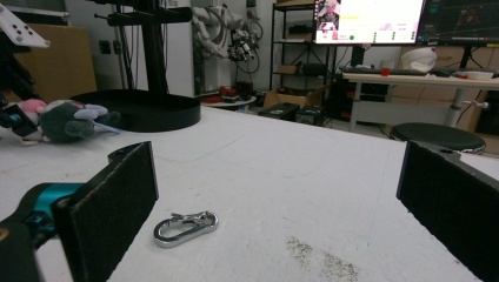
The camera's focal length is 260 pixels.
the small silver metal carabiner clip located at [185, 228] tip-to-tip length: 0.046 metres
